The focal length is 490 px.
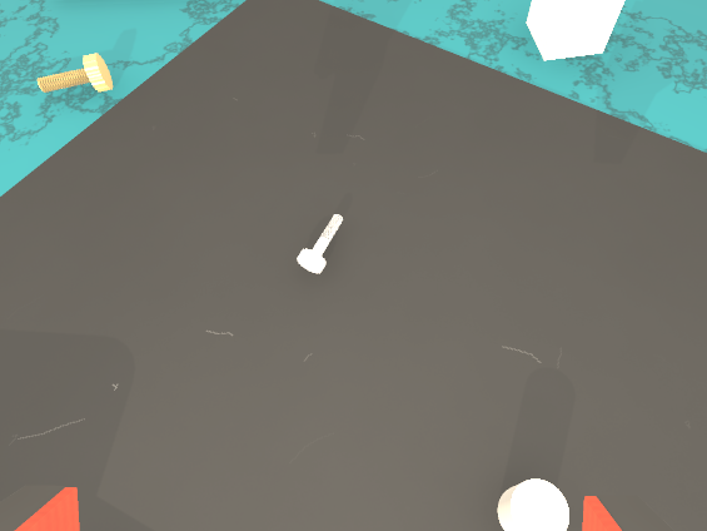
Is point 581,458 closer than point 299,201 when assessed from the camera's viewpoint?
Yes

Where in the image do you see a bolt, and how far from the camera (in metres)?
[314, 256], 0.209 metres

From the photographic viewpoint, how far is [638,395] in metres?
0.181

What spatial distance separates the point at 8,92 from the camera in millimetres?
293

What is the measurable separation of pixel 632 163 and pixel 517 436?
0.148 meters

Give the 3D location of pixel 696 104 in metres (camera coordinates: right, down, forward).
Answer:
(0.182, -0.085, 0.253)

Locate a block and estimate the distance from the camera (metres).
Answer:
(574, 8), 0.250 metres

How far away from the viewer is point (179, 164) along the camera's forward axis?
0.254 meters

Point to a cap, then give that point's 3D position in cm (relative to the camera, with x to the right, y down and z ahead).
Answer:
[533,512], at (5.5, 7.5, 14.6)

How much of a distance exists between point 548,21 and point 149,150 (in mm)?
224

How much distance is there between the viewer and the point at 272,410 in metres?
0.190

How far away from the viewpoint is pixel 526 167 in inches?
9.37

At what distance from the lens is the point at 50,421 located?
0.194 metres

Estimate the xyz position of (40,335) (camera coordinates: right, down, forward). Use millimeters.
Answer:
(-130, 29, 213)

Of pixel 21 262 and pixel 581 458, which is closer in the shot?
pixel 581 458

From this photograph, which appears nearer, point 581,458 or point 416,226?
point 581,458

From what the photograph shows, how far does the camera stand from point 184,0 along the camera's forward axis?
1.069 feet

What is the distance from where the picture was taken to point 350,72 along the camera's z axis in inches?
11.01

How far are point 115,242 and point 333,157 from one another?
11.0cm

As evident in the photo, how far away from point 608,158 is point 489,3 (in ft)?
0.449
